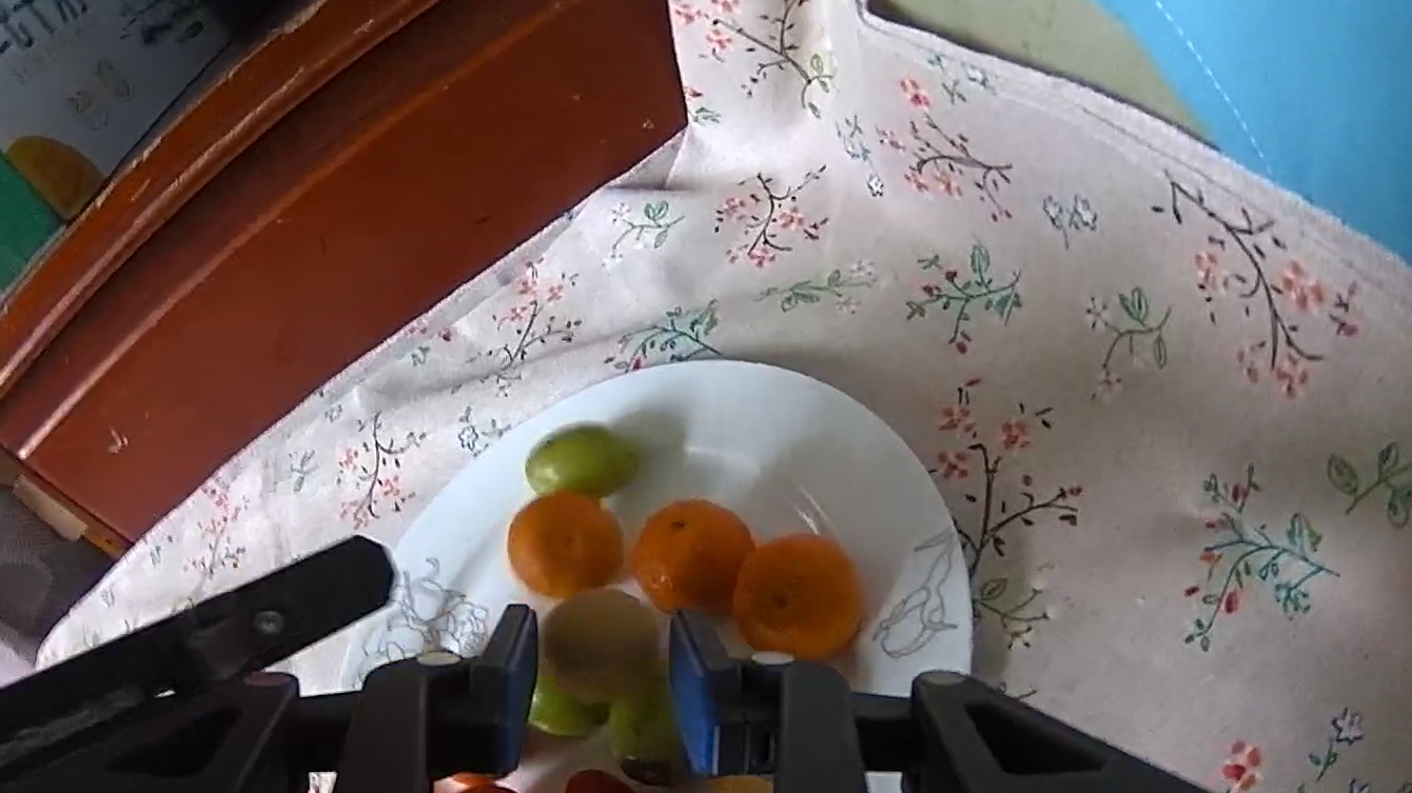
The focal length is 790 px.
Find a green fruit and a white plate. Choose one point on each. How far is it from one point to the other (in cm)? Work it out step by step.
Green fruit: at (591, 461), depth ≈ 25.0 cm
White plate: at (766, 442), depth ≈ 23.9 cm
Gap in the image plane ≈ 5.4 cm
Depth gap = 25.0 − 23.9 = 1.1 cm
Straight-line distance = √(gap in the image plane² + depth gap²) = √(5.4² + 1.1²) = 5.5 cm
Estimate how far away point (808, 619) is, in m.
0.180
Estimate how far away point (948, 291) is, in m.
0.239
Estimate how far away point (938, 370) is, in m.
0.231
